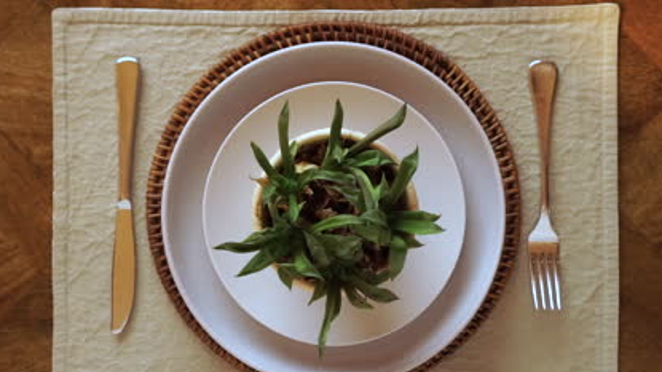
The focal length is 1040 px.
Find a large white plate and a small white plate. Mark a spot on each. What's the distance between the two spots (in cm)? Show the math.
Large white plate: pixel (212, 289), depth ≈ 87.3 cm
Small white plate: pixel (241, 222), depth ≈ 85.2 cm
Difference in the image plane ≈ 6.2 cm
Depth difference = 87.3 - 85.2 = 2.1 cm
Straight-line distance = √(difference in the image plane² + depth difference²) = √(6.2² + 2.1²) = 6.5 cm
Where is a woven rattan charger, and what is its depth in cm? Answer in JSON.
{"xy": [338, 35], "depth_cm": 87.5}
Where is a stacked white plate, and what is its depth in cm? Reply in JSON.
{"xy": [228, 216], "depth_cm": 85.2}
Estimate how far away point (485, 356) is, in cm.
90.6
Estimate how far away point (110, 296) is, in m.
0.92
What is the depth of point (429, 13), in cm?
91.3
